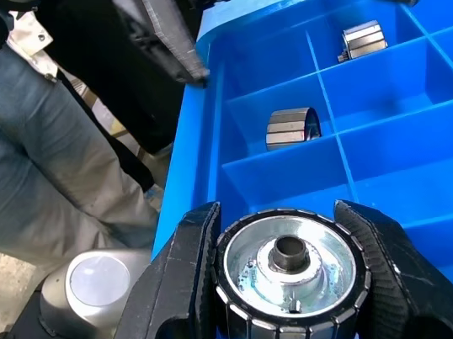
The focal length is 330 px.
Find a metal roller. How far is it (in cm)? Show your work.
Pixel: (292, 282)
Edge pixels: (215, 293), (366, 293)
Size in the image = 366 - 215 = 151 px
Real size ≈ 3.1 cm
Distance = focal length × real size / size in the image = 330 × 3.1 / 151 = 6.8 cm
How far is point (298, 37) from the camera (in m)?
0.20
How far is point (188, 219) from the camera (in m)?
0.08
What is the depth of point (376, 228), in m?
0.07
